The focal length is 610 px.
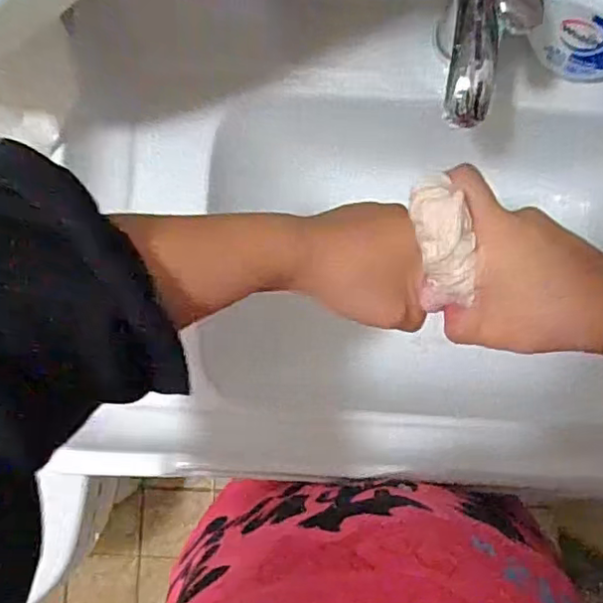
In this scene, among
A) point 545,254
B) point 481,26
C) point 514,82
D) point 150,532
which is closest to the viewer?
point 545,254

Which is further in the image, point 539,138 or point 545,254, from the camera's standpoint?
point 539,138

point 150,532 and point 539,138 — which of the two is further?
point 150,532

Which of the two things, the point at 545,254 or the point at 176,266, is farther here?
the point at 545,254

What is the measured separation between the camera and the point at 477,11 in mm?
482

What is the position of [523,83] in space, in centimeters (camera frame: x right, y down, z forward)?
(21.4, -20.6, 59.9)

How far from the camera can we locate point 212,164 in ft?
1.990

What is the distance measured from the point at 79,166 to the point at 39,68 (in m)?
0.077

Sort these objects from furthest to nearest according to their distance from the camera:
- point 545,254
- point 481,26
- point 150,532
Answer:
point 150,532
point 481,26
point 545,254

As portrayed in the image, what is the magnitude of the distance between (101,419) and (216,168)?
0.828ft

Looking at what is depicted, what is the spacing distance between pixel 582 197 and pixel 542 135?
0.073 metres

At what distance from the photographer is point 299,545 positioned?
353 millimetres

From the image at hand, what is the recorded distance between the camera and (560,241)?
32.8 cm

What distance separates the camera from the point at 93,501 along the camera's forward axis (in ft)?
2.977

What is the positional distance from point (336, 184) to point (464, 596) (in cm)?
47.0

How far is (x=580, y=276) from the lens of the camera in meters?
0.321

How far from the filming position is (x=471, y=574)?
29.4 centimetres

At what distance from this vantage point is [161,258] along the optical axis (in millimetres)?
293

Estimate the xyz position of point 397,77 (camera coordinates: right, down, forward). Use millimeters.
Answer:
(99, -220, 643)

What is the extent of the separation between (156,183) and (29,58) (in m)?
0.130

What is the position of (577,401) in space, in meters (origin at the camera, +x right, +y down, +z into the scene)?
(0.283, 0.101, 0.587)

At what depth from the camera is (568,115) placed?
596mm

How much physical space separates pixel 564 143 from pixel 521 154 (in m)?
0.043
